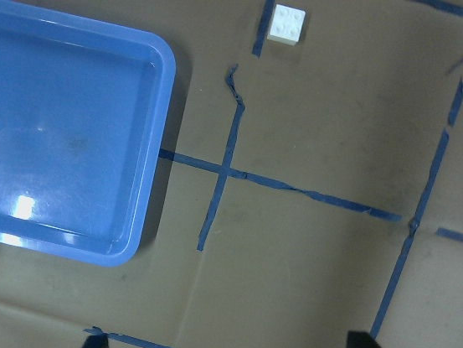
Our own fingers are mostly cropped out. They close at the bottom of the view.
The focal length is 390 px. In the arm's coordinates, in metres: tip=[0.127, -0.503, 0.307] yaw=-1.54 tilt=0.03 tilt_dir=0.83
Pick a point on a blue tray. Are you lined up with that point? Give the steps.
Blue tray: pixel (48, 101)
Spot straight below the gripper: (213, 225)
Error right in the picture ≈ -0.189 m
Error up in the picture ≈ 0.152 m
Picture right, in the arm's axes = (cos(yaw), sin(yaw)) = (cos(-1.54), sin(-1.54)) = (0.031, -1.000)
Picture up, in the arm's axes = (-sin(yaw), cos(yaw)) = (1.000, 0.031)
Move = error right × picture right + error up × picture up = -0.189 × (0.031, -1.000) + 0.152 × (1.000, 0.031) = (0.146, 0.194) m
New position = tip + move = (0.127, -0.503) + (0.146, 0.194) = (0.273, -0.309) m
Length of the move = √(0.146² + 0.194²) = 0.243 m
Lined up (within 0.02 m)? 0.243 ≥ 0.02, so no
